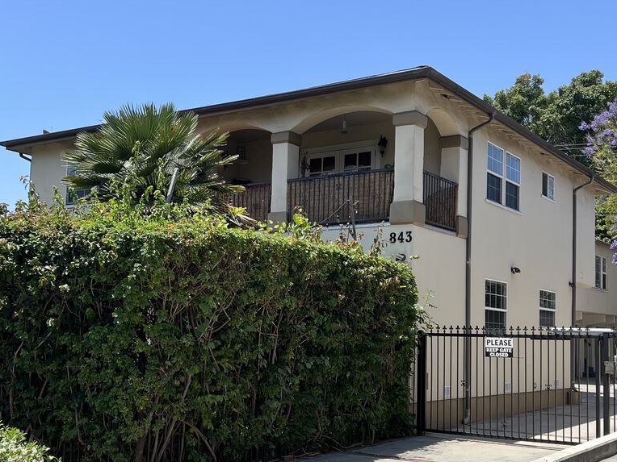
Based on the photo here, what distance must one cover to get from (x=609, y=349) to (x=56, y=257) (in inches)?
317

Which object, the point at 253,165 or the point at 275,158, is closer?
the point at 275,158

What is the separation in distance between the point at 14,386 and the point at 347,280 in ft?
15.4

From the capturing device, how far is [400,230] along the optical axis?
13.6 meters

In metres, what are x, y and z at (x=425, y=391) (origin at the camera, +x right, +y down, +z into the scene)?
(2.08, 2.86, 13.13)

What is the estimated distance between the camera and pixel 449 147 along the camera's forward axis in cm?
1526

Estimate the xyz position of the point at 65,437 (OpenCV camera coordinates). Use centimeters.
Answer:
(-273, 232, 839)

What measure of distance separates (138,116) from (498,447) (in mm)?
8178

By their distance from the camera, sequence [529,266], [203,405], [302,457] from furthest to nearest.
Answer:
1. [529,266]
2. [302,457]
3. [203,405]

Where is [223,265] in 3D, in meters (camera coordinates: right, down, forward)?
(-1.00, 0.41, 8.77)

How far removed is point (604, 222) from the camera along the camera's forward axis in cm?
3343

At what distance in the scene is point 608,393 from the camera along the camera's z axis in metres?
11.2

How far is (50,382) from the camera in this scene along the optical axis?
8627 mm

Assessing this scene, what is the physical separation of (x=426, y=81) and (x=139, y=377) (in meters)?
8.21

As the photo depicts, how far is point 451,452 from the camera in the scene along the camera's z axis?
11.0 metres

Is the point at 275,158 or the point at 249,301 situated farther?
the point at 275,158

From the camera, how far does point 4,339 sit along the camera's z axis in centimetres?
898

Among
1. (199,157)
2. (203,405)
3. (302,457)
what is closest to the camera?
(203,405)

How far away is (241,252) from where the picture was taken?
8919 mm

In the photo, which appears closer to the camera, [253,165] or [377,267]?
[377,267]

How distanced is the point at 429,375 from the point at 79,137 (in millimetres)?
7828

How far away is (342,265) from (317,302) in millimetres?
777

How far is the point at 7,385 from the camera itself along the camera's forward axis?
8.91m
